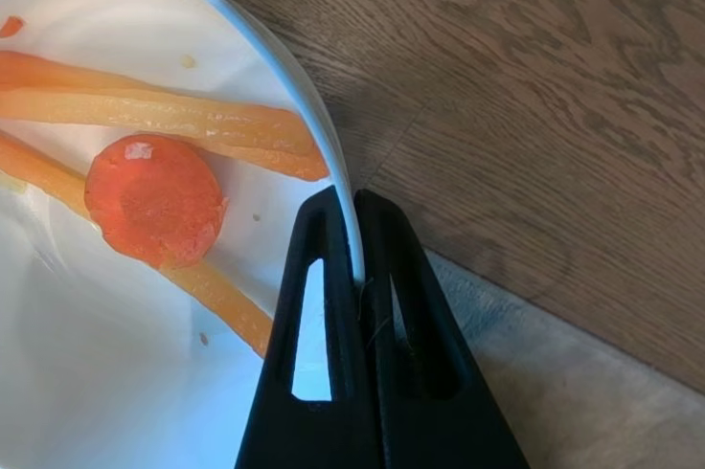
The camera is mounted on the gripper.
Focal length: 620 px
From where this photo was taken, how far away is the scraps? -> I'd estimate 13.5 cm.
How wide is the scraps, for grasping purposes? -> Somewhere near 3.2 cm.
